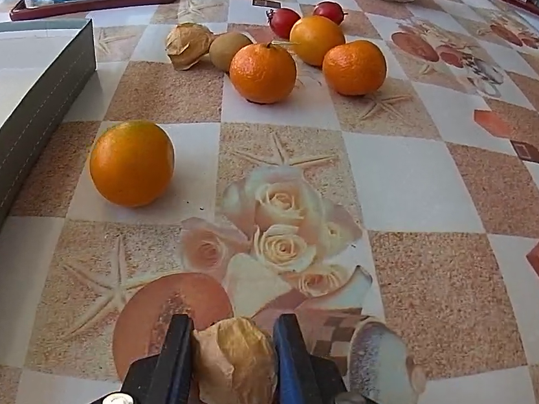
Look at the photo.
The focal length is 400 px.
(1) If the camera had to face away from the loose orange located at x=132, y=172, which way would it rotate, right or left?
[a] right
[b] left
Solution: [a] right
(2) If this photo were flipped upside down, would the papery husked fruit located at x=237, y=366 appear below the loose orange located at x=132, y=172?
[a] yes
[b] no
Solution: [b] no
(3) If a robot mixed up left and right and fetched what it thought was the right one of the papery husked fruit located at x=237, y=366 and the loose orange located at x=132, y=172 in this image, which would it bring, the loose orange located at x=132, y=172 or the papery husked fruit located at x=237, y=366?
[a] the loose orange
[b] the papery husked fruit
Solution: [a] the loose orange
